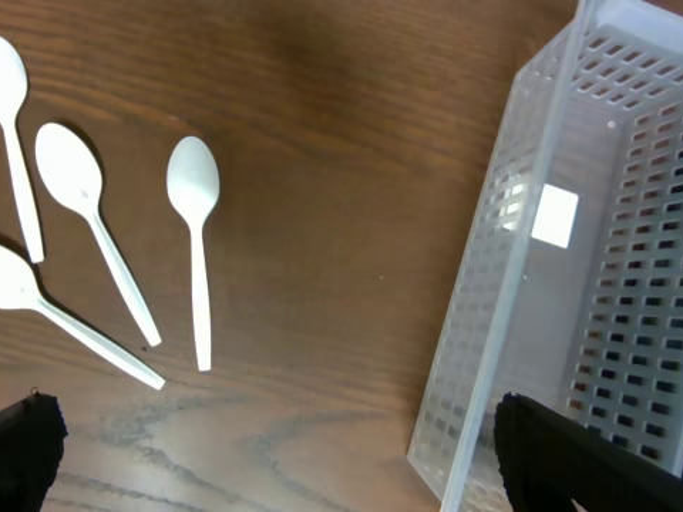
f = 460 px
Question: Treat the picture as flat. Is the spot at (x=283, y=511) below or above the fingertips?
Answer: below

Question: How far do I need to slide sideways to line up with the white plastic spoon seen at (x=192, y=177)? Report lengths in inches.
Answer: left: 2.3

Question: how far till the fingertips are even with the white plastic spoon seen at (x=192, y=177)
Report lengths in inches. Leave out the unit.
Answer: 10.0

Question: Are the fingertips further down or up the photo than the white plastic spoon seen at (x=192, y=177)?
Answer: down

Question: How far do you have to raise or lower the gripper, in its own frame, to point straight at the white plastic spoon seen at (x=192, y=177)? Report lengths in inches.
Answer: down: 0.9

